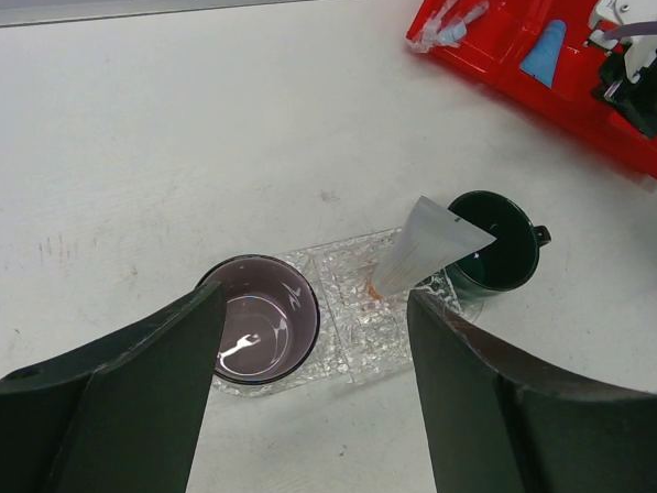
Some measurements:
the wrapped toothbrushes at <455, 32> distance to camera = 20 inches.
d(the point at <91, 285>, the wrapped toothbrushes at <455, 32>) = 18 inches.
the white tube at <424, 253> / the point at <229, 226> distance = 8 inches.
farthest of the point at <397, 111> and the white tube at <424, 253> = The point at <397, 111>.
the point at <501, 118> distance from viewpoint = 21 inches.
